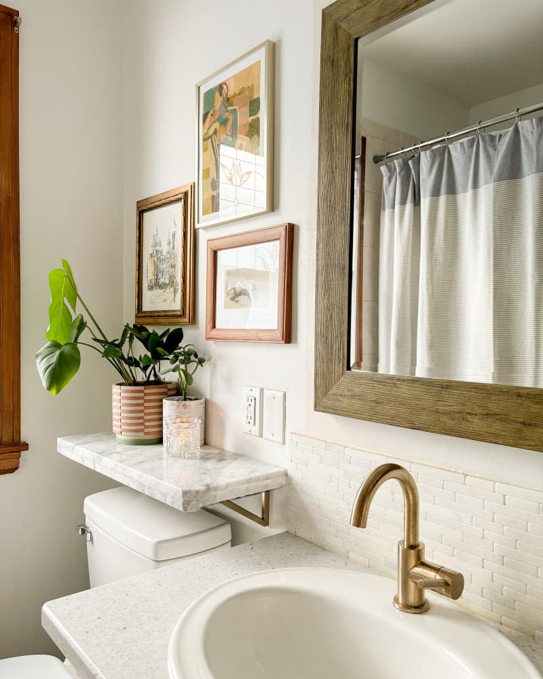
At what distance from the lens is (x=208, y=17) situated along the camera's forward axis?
143 centimetres

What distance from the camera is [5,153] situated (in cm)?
160

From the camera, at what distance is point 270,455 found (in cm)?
122

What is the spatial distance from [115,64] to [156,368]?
1040 mm

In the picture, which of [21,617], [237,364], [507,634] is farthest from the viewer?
[21,617]

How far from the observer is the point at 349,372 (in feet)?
3.27

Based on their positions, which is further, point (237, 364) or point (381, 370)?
point (237, 364)

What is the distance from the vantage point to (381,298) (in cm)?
95

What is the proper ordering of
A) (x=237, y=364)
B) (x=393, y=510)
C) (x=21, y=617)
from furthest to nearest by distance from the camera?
(x=21, y=617)
(x=237, y=364)
(x=393, y=510)

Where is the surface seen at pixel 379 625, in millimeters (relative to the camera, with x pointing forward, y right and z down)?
(776, 154, 409)

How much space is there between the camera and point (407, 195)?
90 centimetres

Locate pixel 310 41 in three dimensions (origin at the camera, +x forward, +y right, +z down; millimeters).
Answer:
(1117, 81, -616)

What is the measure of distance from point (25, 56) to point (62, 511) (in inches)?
55.3

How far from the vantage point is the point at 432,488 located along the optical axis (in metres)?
0.86

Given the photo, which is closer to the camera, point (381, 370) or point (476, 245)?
point (476, 245)

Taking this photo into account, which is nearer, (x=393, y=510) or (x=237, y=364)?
(x=393, y=510)

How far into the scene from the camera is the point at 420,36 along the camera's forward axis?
887 mm

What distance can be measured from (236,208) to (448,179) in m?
0.59

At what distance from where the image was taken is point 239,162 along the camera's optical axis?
4.20ft

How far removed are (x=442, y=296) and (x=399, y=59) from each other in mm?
423

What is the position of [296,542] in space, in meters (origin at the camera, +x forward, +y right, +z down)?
(1.08, 0.05, 0.41)

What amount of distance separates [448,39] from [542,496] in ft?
2.29

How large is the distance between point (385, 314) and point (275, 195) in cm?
43
